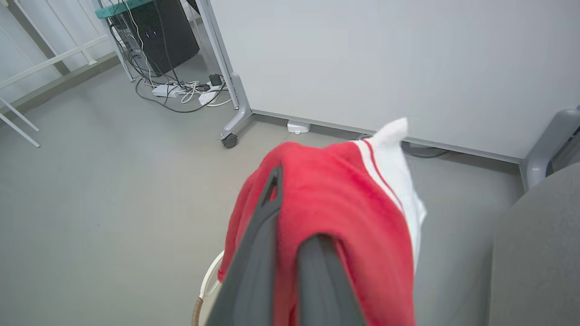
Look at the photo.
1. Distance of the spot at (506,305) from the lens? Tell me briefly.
27.6 centimetres, roughly.
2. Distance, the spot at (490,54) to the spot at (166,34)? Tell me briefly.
About 200.1 centimetres, straight-line.
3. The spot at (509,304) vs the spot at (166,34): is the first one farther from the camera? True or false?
False.
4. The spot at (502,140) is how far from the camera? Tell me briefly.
Roughly 55.1 centimetres from the viewpoint.
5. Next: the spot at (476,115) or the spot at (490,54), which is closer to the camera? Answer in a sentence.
The spot at (490,54) is the nearer one.
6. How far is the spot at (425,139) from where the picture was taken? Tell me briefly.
66.3 centimetres from the camera.
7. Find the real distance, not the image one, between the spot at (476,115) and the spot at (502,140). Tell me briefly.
Close to 10.0 centimetres.
